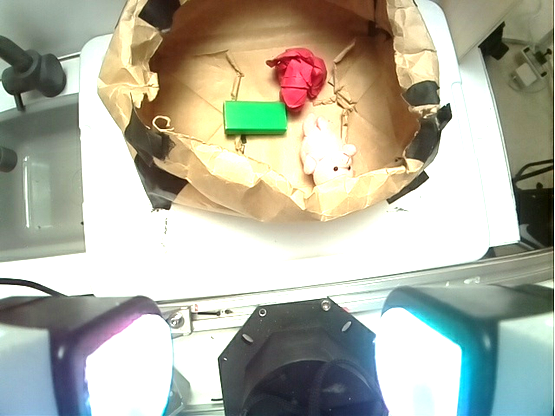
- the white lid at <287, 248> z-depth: 294 millimeters
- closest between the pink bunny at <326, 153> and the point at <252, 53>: the pink bunny at <326, 153>
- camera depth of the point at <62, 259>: 309 millimeters
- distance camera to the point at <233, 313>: 292 millimeters
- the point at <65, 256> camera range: 309 millimeters
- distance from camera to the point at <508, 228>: 292 millimeters
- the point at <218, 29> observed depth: 301 millimeters
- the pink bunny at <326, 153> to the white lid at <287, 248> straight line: 102 millimeters
